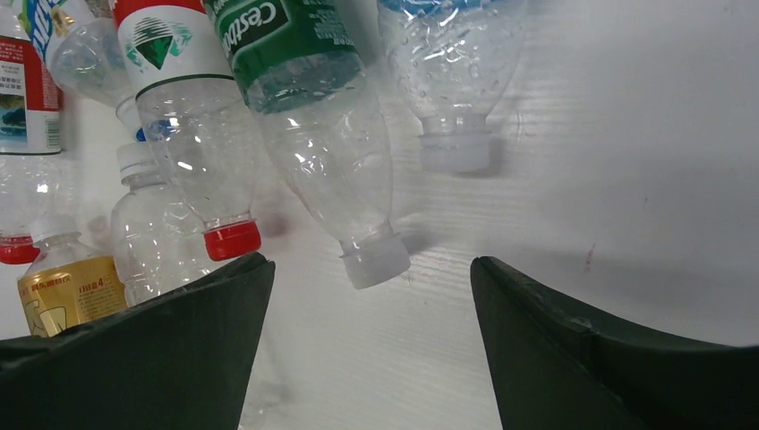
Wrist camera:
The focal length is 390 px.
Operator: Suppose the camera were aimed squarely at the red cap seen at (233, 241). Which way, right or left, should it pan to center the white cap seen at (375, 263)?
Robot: right
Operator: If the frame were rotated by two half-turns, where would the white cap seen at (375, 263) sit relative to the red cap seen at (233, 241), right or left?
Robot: right
